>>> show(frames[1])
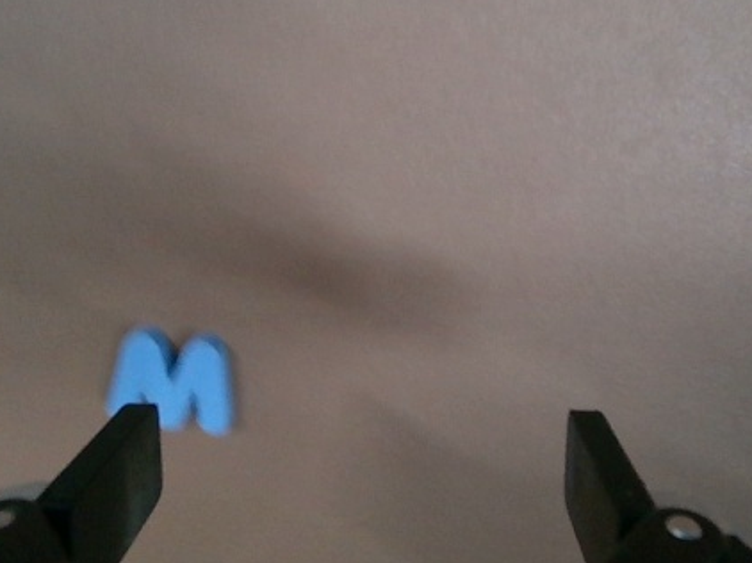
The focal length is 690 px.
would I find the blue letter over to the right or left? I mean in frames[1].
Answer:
left
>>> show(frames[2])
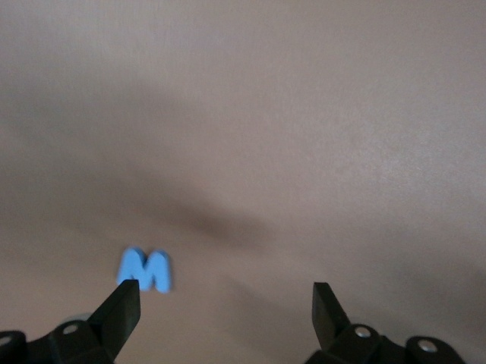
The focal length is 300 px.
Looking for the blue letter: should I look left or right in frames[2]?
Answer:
left
